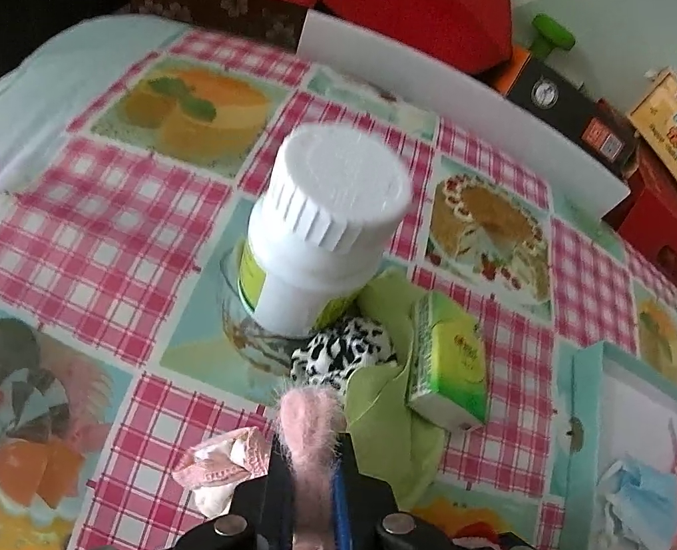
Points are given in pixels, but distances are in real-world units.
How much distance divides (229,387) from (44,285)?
0.115 metres

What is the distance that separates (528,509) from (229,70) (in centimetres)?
38.6

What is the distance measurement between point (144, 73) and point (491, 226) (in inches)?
11.82

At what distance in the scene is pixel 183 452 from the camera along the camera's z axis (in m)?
0.165

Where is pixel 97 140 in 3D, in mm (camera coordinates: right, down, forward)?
(-157, -98, 231)

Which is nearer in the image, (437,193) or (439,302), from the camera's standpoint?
(439,302)

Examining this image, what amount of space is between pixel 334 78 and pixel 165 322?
0.258 metres

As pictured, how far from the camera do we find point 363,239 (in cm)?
13.9

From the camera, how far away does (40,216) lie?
192 mm

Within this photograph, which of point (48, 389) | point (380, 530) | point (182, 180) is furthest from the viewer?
point (182, 180)

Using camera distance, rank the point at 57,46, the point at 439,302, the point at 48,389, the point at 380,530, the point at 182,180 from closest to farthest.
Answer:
1. the point at 380,530
2. the point at 48,389
3. the point at 439,302
4. the point at 182,180
5. the point at 57,46

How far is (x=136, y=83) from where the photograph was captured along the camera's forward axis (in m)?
0.268

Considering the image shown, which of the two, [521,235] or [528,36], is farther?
[528,36]

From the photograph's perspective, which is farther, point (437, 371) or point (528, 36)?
point (528, 36)

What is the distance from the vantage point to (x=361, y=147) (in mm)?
149

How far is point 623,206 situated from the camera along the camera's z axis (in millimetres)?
449

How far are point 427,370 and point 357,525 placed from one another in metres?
0.116

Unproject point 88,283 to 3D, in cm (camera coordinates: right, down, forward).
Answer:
(-13.0, 0.0, 18.6)

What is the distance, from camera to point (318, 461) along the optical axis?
0.096m

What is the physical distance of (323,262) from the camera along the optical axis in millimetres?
149

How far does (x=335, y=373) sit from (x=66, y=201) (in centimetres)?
18.6

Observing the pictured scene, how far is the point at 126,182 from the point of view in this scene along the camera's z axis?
0.223m

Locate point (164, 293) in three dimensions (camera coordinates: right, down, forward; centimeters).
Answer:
(-9.0, 0.8, 20.0)
